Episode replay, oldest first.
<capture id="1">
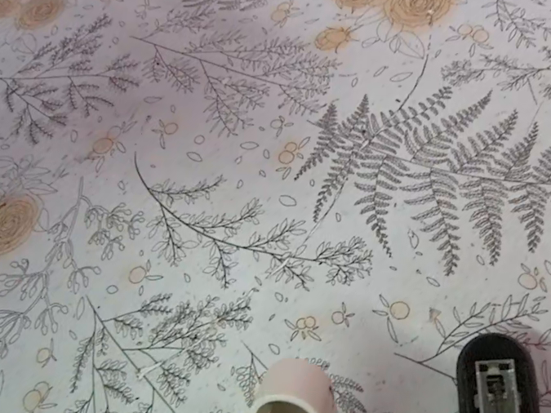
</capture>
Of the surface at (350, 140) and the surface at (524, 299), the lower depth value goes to the surface at (524, 299).
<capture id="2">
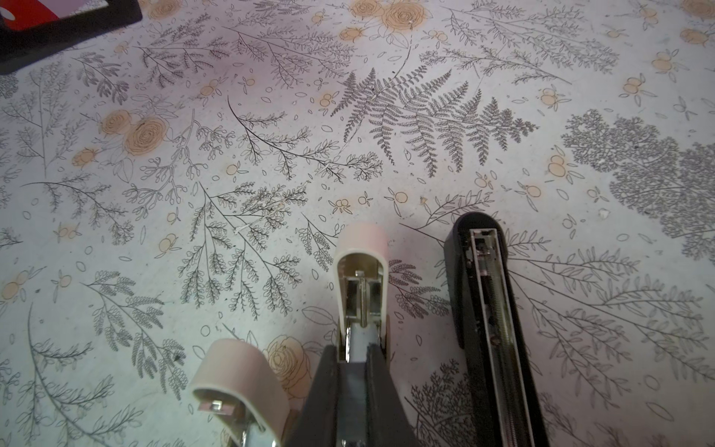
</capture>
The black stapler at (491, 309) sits 4.7 in from the camera.
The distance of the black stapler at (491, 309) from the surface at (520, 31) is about 9.5 in.
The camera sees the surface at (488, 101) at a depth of 7.9 in.
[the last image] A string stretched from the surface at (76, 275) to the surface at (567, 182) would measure 13.8 in.
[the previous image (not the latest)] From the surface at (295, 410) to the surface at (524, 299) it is 4.5 in.
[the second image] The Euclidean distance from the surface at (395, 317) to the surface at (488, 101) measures 6.8 in.
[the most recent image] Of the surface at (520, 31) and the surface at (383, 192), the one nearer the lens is the surface at (383, 192).
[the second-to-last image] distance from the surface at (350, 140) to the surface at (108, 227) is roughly 5.3 in
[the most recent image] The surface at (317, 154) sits 7.8 in from the camera.
